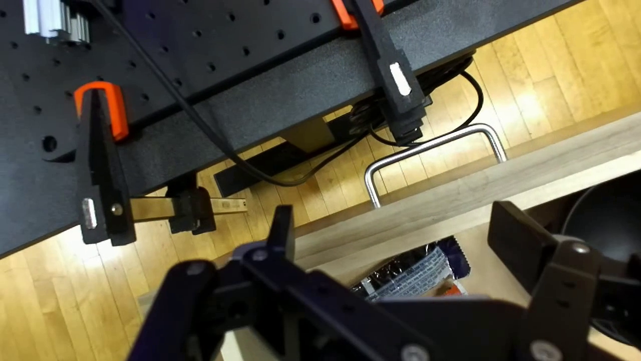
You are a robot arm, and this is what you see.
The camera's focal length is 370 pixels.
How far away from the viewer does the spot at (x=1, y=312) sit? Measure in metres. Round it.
Maybe 1.14 m.
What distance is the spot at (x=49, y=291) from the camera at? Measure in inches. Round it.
Depth: 44 in.
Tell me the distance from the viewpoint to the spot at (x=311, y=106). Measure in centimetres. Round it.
About 25 cm.
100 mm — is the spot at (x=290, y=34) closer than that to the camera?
Nope
